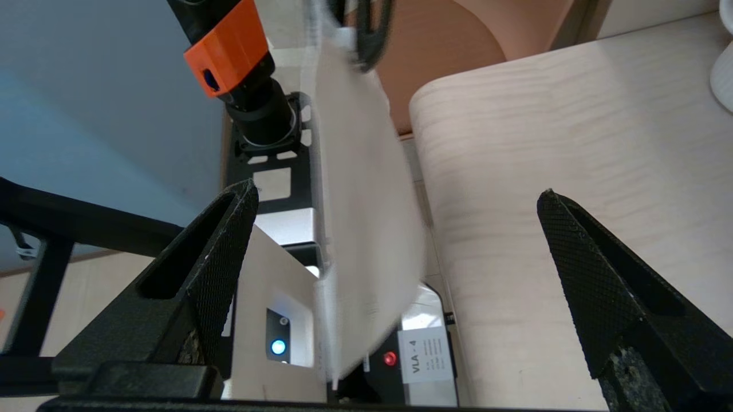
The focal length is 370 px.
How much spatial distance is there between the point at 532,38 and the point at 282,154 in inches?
20.07

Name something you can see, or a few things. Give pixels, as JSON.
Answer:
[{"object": "printed bag", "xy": [361, 199]}]

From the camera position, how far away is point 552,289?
0.886 feet

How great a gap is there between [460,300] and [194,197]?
1.095m

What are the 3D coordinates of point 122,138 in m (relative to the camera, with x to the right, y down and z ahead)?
(-0.613, -0.168, 0.918)

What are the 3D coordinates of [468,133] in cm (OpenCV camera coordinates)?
(9.5, -6.8, 34.7)

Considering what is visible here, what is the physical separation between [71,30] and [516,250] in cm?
100.4

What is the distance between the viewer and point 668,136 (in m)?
0.309

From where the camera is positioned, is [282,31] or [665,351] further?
[282,31]

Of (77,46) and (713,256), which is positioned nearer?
(713,256)

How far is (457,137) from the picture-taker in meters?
0.348

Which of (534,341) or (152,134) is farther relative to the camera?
(152,134)

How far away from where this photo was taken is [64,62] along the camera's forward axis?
776 millimetres

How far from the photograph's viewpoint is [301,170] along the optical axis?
0.566m

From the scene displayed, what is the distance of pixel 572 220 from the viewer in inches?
3.96

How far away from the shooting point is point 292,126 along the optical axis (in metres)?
0.577

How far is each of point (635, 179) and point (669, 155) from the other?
0.037 metres

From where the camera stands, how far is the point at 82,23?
83.0cm
